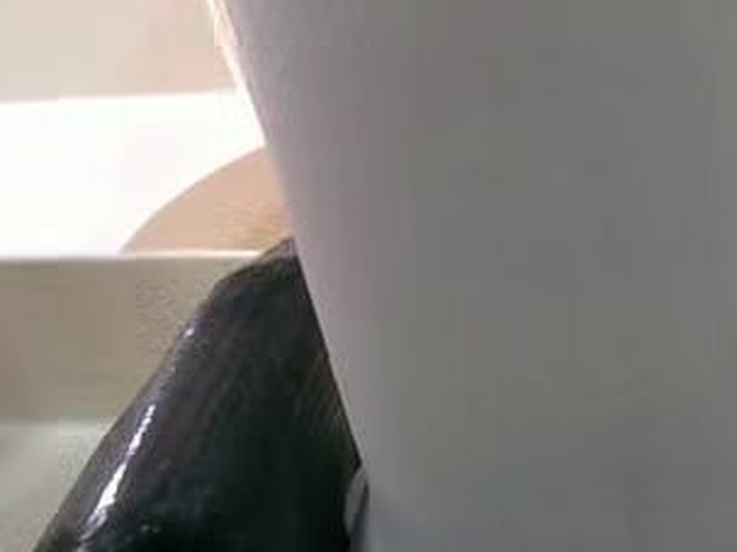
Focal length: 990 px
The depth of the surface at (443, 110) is 2 in.
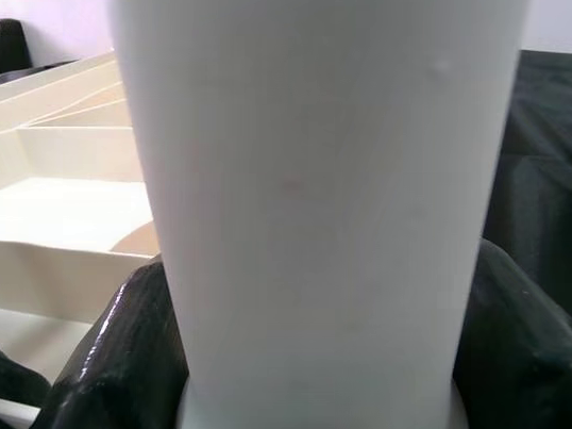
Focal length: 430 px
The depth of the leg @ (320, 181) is 2 in.
